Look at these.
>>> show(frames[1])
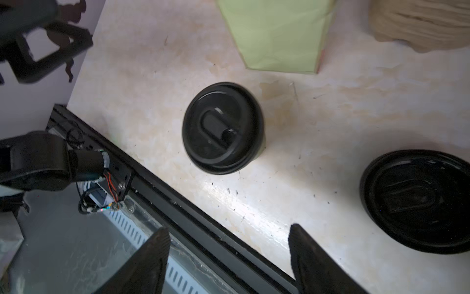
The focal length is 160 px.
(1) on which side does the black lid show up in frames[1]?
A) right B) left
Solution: A
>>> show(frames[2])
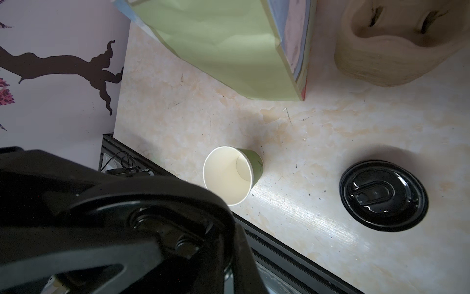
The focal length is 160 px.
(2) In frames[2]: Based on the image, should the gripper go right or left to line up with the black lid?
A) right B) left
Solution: A
